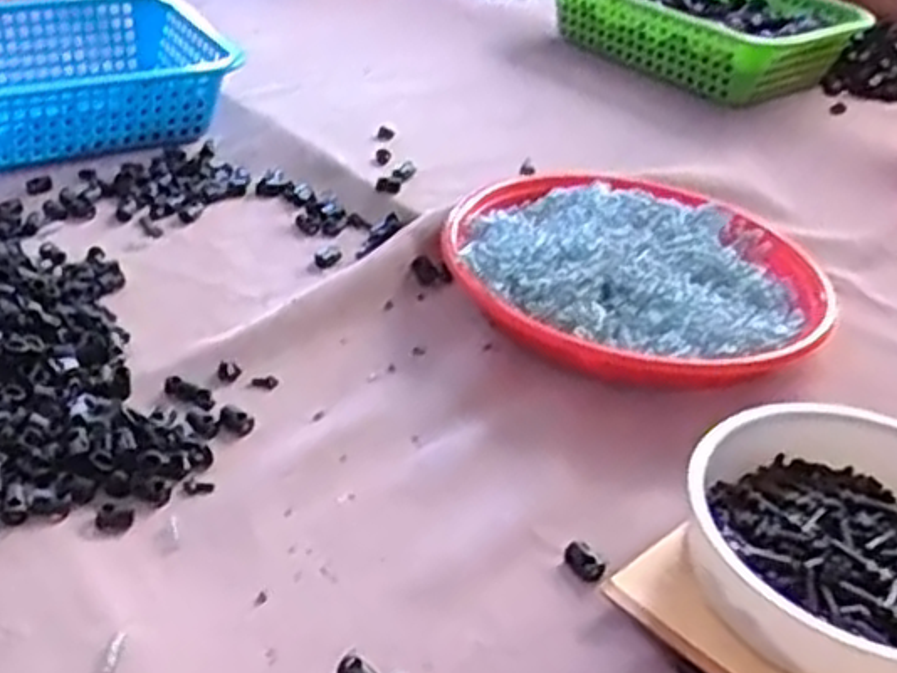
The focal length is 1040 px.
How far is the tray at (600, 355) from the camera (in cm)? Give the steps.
Opposite edges: (438, 235), (834, 327)
True size ≈ 28.0 cm
Size in pixels = √((834 − 438)² + (327 − 235)²) = 407 px
Depth = focal length × true size ÷ size in pixels = 1040 × 28.0 ÷ 407 = 71.5 cm
